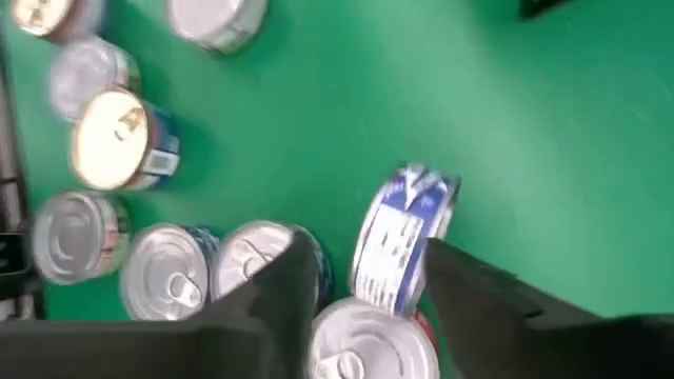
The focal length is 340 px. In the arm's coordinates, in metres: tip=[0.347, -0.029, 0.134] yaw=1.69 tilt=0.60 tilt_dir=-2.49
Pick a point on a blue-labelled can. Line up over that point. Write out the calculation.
Blue-labelled can: pixel (408, 217)
Going straight down, the gripper lands at: (401, 248)
Gap right in the image ≈ 0.004 m
Gap up in the image ≈ 0.015 m
Image right, in the arm's axes = (cos(yaw), sin(yaw)) = (cos(1.69), sin(1.69)) = (-0.119, 0.993)
Image up, in the arm's axes = (-sin(yaw), cos(yaw)) = (-0.993, -0.119)
Move = gap right × image right + gap up × image up = 0.004 × (-0.119, 0.993) + 0.015 × (-0.993, -0.119) = (-0.015, 0.002) m
New position = tip + move = (0.347, -0.029) + (-0.015, 0.002) = (0.332, -0.027) m
Distance to move = √((-0.015)² + 0.002²) = 0.015 m
Lined up before the move (within 0.02 m)? 0.015 < 0.02, so yes
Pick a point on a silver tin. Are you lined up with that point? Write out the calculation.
Silver tin: pixel (164, 270)
Going straight down, the gripper lands at: (401, 248)
Gap right in the image ≈ -0.185 m
Gap up in the image ≈ -0.018 m
Image right, in the arm's axes = (cos(yaw), sin(yaw)) = (cos(1.69), sin(1.69)) = (-0.119, 0.993)
Image up, in the arm's axes = (-sin(yaw), cos(yaw)) = (-0.993, -0.119)
Move = gap right × image right + gap up × image up = -0.185 × (-0.119, 0.993) + (-0.018) × (-0.993, -0.119) = (0.040, -0.182) m
New position = tip + move = (0.347, -0.029) + (0.040, -0.182) = (0.387, -0.211) m
Distance to move = √(0.040² + (-0.182)²) = 0.186 m
Lined up (within 0.02 m)? 0.186 ≥ 0.02, so no
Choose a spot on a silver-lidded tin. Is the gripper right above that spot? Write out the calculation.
Silver-lidded tin: pixel (80, 231)
Going straight down, the gripper lands at: (401, 248)
Gap right in the image ≈ -0.282 m
Gap up in the image ≈ 0.012 m
Image right, in the arm's axes = (cos(yaw), sin(yaw)) = (cos(1.69), sin(1.69)) = (-0.119, 0.993)
Image up, in the arm's axes = (-sin(yaw), cos(yaw)) = (-0.993, -0.119)
Move = gap right × image right + gap up × image up = -0.282 × (-0.119, 0.993) + 0.012 × (-0.993, -0.119) = (0.022, -0.281) m
New position = tip + move = (0.347, -0.029) + (0.022, -0.281) = (0.369, -0.310) m
Distance to move = √(0.022² + (-0.281)²) = 0.282 m
Lined up (within 0.02 m)? 0.282 ≥ 0.02, so no
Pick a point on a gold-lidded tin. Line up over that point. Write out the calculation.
Gold-lidded tin: pixel (124, 142)
Going straight down, the gripper lands at: (401, 248)
Gap right in the image ≈ -0.227 m
Gap up in the image ≈ 0.082 m
Image right, in the arm's axes = (cos(yaw), sin(yaw)) = (cos(1.69), sin(1.69)) = (-0.119, 0.993)
Image up, in the arm's axes = (-sin(yaw), cos(yaw)) = (-0.993, -0.119)
Move = gap right × image right + gap up × image up = -0.227 × (-0.119, 0.993) + 0.082 × (-0.993, -0.119) = (-0.054, -0.235) m
New position = tip + move = (0.347, -0.029) + (-0.054, -0.235) = (0.293, -0.264) m
Distance to move = √((-0.054)² + (-0.235)²) = 0.241 m
Lined up before the move (within 0.02 m)? 0.241 ≥ 0.02, so no
